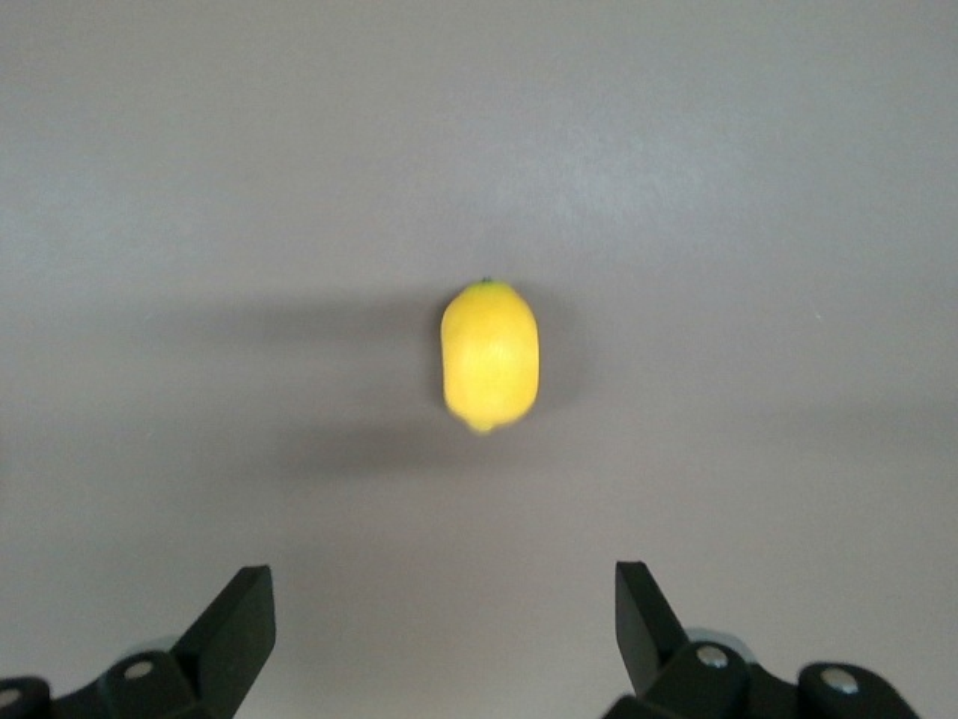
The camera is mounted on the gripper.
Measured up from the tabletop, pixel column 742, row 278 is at 0 millimetres.
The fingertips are 220 millimetres off the tabletop.
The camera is 368 millimetres above the tabletop.
